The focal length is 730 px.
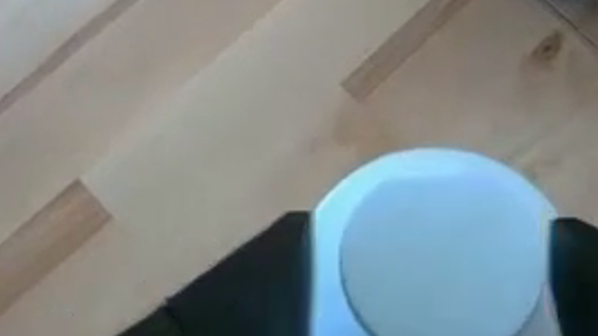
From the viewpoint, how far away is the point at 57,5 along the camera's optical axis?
0.309 m

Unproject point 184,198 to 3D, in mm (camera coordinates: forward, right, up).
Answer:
(276, -42, -11)

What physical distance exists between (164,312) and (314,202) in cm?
19.2

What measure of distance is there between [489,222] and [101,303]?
0.635 feet

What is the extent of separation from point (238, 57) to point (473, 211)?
7.77 inches

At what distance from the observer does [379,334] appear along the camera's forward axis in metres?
0.103

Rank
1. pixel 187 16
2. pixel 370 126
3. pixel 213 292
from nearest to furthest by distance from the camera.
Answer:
pixel 213 292, pixel 370 126, pixel 187 16

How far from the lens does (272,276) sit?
0.085 m

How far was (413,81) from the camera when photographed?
0.277 m

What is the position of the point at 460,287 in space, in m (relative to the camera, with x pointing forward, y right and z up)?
(0.103, 0.023, -0.017)

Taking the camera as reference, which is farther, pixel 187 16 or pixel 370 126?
pixel 187 16

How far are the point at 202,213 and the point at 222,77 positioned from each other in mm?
55

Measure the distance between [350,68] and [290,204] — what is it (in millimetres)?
59

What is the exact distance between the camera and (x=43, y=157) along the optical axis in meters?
0.289

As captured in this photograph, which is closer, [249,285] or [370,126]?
[249,285]

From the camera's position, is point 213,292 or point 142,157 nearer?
point 213,292

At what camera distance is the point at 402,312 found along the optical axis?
4.05 inches

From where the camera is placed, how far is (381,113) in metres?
0.275

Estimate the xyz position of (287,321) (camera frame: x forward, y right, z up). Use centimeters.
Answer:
(8.9, -0.1, -1.8)

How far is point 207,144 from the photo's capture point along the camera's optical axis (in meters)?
0.281

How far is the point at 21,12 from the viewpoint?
0.311 meters

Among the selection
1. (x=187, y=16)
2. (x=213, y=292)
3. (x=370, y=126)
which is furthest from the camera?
(x=187, y=16)
